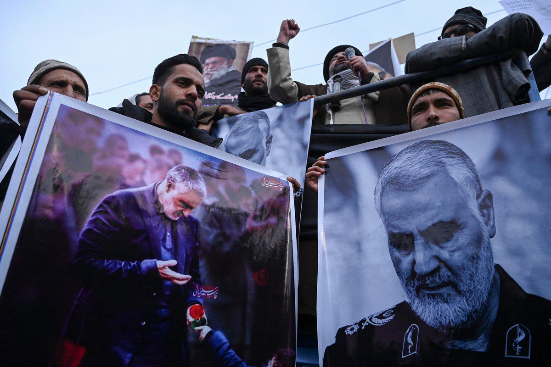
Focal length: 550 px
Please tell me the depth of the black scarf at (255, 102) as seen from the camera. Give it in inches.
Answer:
Approximately 116.3 in.
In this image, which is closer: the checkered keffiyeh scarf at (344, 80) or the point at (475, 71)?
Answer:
The point at (475, 71).
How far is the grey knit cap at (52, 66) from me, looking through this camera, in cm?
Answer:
Approximately 220.2 cm.
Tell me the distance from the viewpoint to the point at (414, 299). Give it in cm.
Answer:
Approximately 169.3 cm.
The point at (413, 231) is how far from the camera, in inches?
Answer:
Approximately 68.8 in.
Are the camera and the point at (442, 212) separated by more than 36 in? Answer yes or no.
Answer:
Yes.
